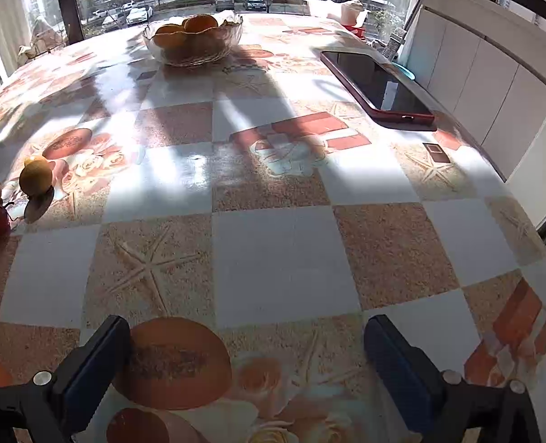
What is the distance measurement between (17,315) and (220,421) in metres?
0.122

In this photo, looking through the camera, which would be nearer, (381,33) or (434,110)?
(434,110)

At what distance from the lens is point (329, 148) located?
0.190m

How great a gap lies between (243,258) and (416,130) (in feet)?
0.661

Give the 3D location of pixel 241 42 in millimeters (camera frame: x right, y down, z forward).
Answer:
(-39, -266, 347)

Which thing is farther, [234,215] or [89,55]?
[89,55]

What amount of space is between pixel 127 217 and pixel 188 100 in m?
0.135

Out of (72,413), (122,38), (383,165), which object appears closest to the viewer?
(72,413)

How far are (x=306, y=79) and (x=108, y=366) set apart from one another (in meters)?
0.292

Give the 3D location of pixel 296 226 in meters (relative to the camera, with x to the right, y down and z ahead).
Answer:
(0.012, 0.003, 0.145)

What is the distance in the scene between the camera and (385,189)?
169 mm

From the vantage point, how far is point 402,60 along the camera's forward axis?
5.212ft

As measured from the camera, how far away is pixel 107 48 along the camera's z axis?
1.217ft

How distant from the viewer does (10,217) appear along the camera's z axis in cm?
13.4

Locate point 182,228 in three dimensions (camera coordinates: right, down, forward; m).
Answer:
(-0.047, 0.003, 0.139)

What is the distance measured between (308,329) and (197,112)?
184mm

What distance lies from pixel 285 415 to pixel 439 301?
0.312 ft

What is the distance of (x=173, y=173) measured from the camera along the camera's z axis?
16.4cm

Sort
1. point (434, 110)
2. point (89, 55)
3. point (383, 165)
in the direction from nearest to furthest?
1. point (383, 165)
2. point (434, 110)
3. point (89, 55)

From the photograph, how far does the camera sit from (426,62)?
1.399 meters

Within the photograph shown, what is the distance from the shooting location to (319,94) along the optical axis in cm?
24.4

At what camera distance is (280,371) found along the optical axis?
0.326 feet

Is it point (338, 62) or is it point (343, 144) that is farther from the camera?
point (338, 62)
